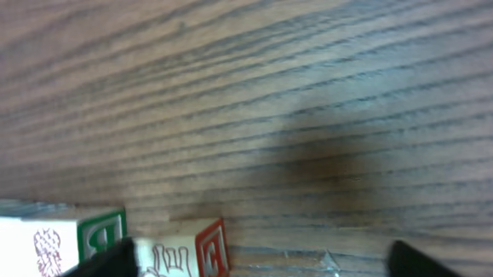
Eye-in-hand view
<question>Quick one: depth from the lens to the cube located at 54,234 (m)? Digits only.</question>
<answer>0.120</answer>
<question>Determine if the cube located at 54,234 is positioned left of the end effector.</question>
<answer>Yes</answer>
